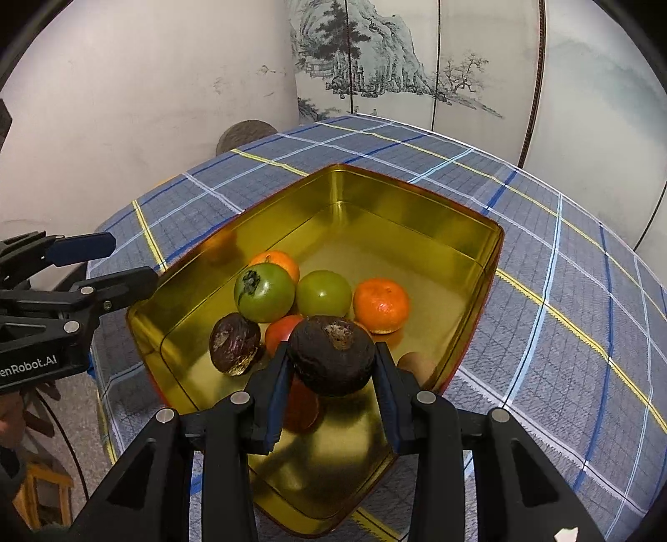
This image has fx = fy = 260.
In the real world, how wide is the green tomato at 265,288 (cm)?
Around 3cm, I'd say.
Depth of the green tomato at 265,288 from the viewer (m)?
Roughly 0.13m from the viewpoint.
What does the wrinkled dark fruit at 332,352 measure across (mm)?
35mm wide.
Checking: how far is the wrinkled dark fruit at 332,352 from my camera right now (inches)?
That's 4in.
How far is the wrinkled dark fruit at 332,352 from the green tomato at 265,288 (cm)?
About 5cm, straight-line.
